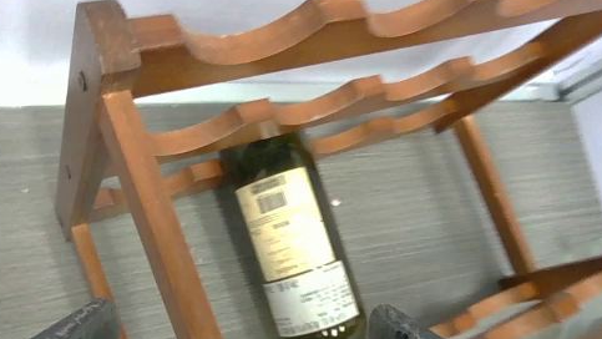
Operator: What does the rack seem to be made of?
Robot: Reddish-brown wood
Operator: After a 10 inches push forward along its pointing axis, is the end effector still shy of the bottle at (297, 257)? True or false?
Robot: false
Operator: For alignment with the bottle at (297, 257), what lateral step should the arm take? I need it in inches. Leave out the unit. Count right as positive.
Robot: 1.5
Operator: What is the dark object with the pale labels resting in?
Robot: A rack with scalloped rails
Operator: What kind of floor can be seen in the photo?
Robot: The floor is grey with a wood-grain look.
